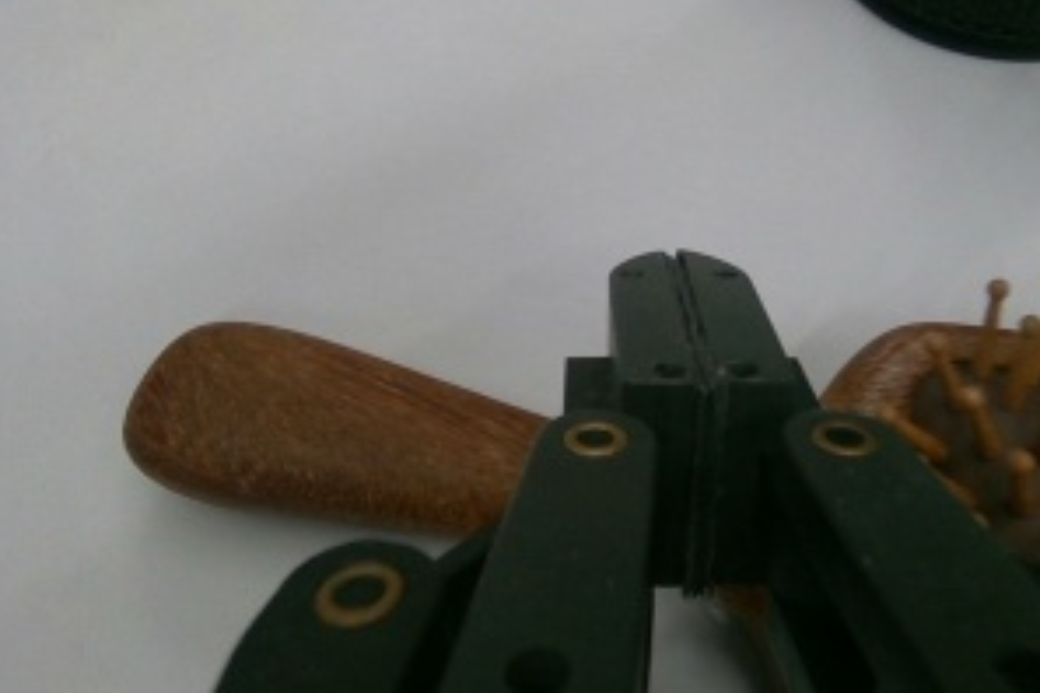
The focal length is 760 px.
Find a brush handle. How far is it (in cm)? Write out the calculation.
Location: (285, 421)
Edge pixels: (315, 514), (347, 353)
Size in pixels = √((347 − 315)² + (514 − 353)²) = 164 px
Physical size ≈ 2.7 cm
Distance from the camera = focal length × physical size / size in pixels = 760 × 2.7 / 164 = 12.5 cm
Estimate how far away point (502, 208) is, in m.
0.16
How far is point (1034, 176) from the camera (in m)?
0.16
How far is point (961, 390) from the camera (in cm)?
9.4
